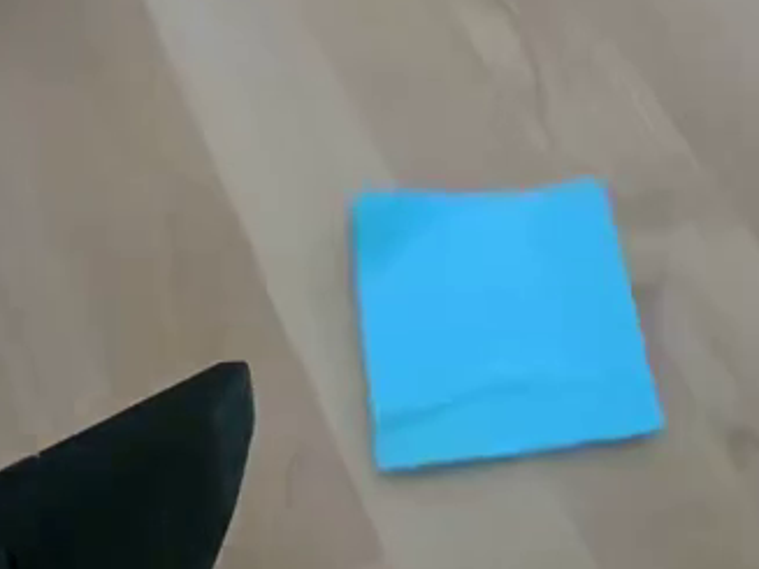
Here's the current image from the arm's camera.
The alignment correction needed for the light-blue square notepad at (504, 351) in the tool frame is 0.2 in right and 1.5 in down.
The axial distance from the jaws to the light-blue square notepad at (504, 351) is 3.3 in.
